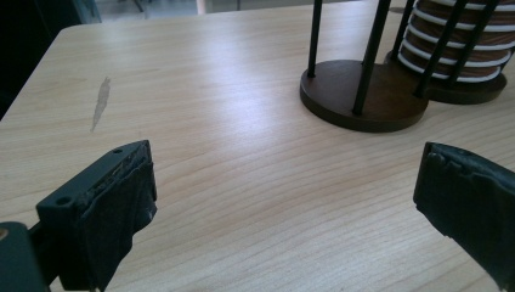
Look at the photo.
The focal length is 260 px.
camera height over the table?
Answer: roughly 125 mm
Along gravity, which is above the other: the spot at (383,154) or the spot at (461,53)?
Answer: the spot at (461,53)
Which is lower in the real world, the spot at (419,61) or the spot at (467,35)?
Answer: the spot at (419,61)
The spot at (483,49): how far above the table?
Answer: roughly 47 mm
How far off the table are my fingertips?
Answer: roughly 50 mm
